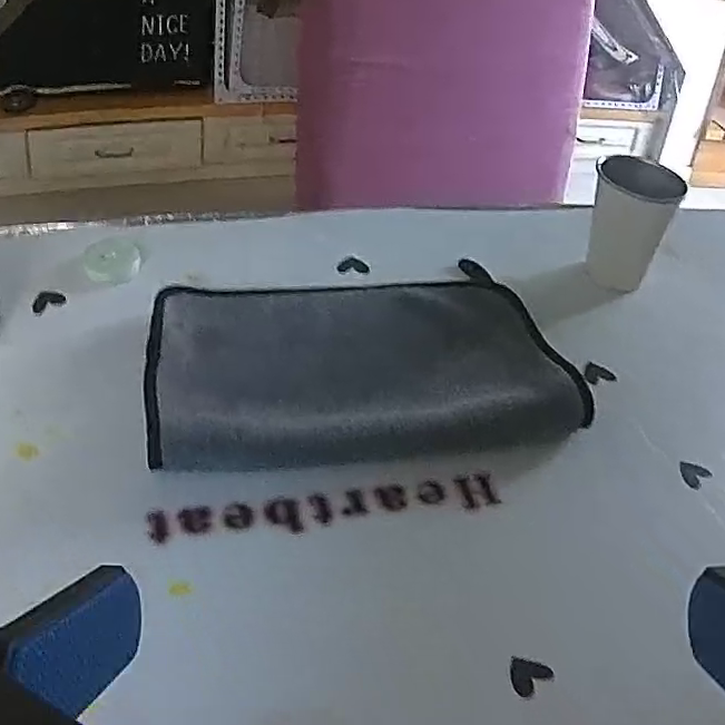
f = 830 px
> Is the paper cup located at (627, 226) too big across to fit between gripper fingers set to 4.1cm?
yes
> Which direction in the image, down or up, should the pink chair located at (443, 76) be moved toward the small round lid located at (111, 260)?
down
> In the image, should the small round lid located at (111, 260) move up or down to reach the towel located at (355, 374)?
down
